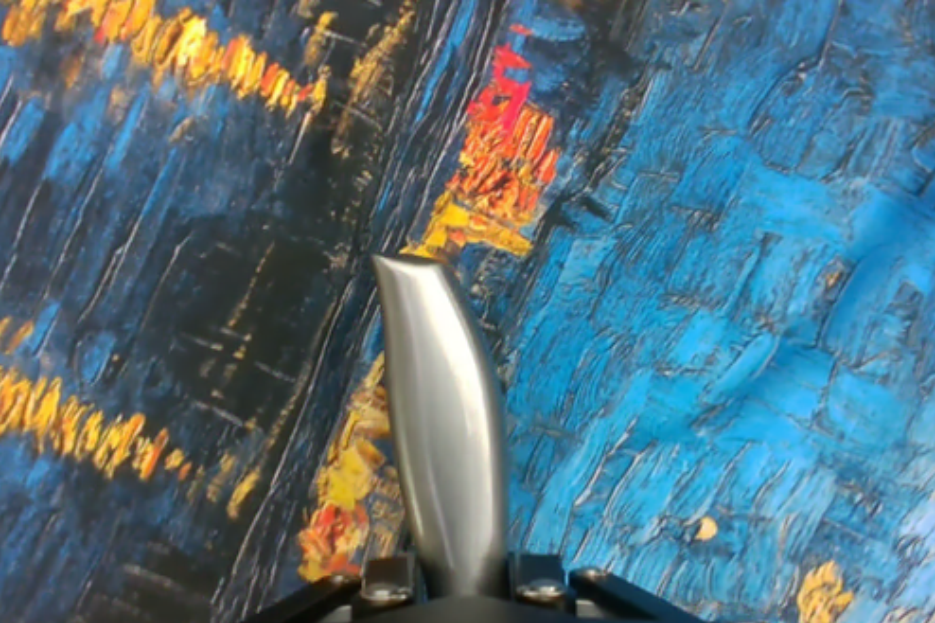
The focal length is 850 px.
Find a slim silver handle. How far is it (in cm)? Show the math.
Position in the image: (443, 389)
Opposite edges: (391, 431), (502, 418)
Span in pixels = sqrt((502 - 391)**2 + (431 - 418)**2) = 112 px
True span ~ 2.2 cm
Distance from the camera = focal length * true span / span in pixels = 850 * 2.2 / 112 = 16.7 cm
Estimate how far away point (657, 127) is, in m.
0.290
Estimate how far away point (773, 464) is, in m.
0.299
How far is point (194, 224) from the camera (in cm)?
29.7
